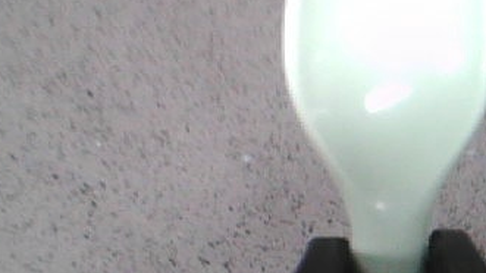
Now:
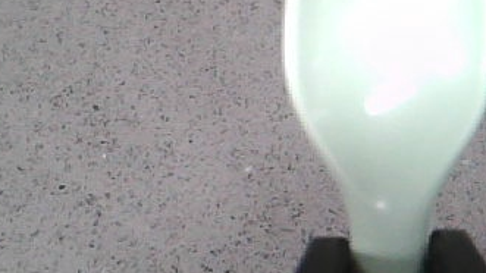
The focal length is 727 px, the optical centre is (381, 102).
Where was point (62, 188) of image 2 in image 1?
[56, 177]
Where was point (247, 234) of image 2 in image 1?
[246, 225]
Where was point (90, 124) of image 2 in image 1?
[84, 111]
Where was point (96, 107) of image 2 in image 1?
[90, 94]
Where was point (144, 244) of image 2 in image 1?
[140, 235]
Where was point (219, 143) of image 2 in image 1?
[217, 131]
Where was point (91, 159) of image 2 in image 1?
[86, 147]
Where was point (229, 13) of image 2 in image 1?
out of view
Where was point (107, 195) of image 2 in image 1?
[102, 185]
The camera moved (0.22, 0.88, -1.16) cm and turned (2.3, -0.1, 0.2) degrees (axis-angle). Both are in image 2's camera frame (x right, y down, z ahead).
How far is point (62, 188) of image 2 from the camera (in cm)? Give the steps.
In image 1: (56, 177)
Lens distortion: small
Without the rotation = (56, 177) rotated by (-2.3, 0.1, -0.2) degrees = (56, 208)
Disparity in y = 208 - 188 = 20 px
Pixels from centre = 208 - 102 = 106 px
Depth = (focal length * move down - pixels from centre * move ahead) / disparity = (727 * 0.88 - 106 * (-1.16)) / 20 = (639.76 - (-122.96)) / 20 = 762.72 / 20 = 38.1 cm
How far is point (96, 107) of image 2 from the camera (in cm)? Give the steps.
In image 1: (90, 94)
Lens distortion: small
Without the rotation = (90, 94) rotated by (-2.3, 0.1, -0.2) degrees = (91, 124)
Disparity in y = 124 - 107 = 17 px
Pixels from centre = 124 - 102 = 22 px
Depth = (focal length * move down - pixels from centre * move ahead) / disparity = (727 * 0.88 - 22 * (-1.16)) / 17 = (639.76 - (-25.52)) / 17 = 665.28 / 17 = 39.1 cm
